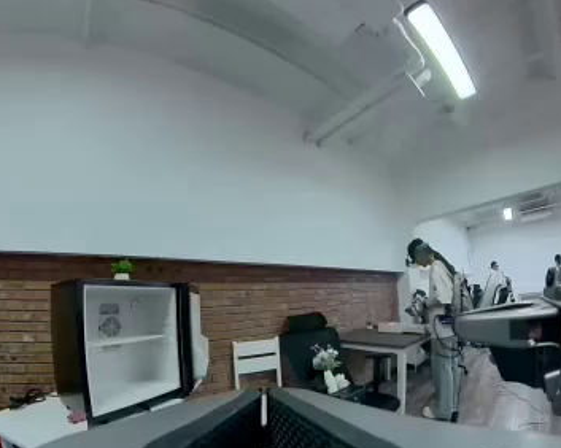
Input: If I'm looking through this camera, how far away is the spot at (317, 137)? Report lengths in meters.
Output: 2.61 m.
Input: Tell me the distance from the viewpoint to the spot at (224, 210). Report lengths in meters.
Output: 1.68 m.
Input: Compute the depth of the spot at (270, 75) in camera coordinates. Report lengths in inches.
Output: 84 in.
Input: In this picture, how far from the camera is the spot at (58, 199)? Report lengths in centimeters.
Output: 103 cm.
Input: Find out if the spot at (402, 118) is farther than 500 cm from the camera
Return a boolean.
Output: False
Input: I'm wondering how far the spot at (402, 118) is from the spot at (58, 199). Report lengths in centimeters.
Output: 350 cm.
